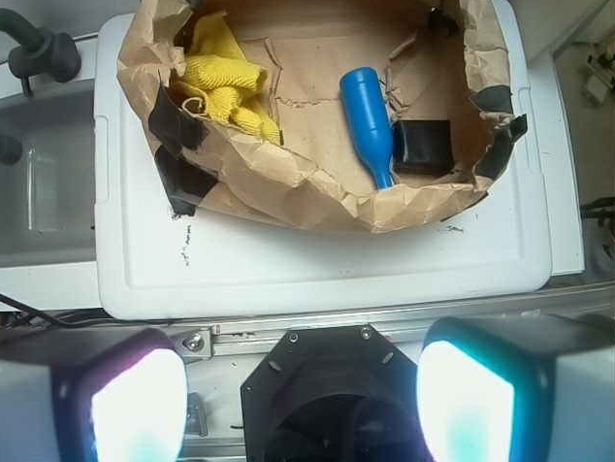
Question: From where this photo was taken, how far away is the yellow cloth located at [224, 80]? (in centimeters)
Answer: 22.7

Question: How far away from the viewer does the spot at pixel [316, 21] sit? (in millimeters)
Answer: 274

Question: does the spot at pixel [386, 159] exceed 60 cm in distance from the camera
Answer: No.

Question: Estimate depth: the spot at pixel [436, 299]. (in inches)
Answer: 10.9

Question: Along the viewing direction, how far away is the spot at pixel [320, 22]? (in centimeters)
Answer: 27.4

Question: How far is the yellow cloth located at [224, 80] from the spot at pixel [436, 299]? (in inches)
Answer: 9.6

